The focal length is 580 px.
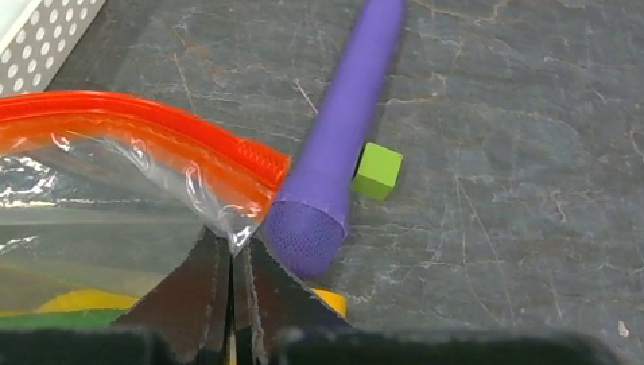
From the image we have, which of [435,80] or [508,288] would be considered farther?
[435,80]

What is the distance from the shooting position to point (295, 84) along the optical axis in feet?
1.354

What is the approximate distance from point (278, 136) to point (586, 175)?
21.8 centimetres

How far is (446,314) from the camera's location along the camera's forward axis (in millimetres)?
373

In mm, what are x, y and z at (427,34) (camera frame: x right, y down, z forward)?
(79, -114, 455)

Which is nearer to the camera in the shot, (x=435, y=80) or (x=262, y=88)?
(x=262, y=88)

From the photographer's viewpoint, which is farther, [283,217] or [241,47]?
[241,47]

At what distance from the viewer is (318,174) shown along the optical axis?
345 mm

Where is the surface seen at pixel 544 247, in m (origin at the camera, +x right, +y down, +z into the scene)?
(0.143, 0.042, 0.405)

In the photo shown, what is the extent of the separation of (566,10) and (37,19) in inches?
15.94

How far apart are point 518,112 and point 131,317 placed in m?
0.406

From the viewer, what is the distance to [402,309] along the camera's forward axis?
1.205 feet

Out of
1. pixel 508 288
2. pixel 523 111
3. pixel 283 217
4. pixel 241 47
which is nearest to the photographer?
pixel 283 217

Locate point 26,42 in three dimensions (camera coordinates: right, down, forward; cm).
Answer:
(-16.8, -8.0, 30.8)

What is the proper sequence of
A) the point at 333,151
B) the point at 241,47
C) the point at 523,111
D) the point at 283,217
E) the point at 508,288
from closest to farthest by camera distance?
the point at 283,217 → the point at 333,151 → the point at 508,288 → the point at 241,47 → the point at 523,111

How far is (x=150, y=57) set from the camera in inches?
15.63

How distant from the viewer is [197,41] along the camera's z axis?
41.0cm

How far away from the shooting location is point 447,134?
1.390 feet

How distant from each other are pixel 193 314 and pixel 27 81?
0.305 m

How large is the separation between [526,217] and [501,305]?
0.065m

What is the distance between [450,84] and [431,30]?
4.8 cm

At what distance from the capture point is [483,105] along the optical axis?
0.440 meters

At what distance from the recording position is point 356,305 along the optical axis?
0.362 metres
